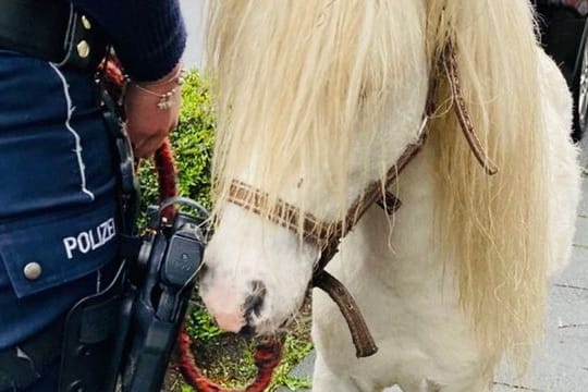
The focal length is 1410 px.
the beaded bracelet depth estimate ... 6 feet
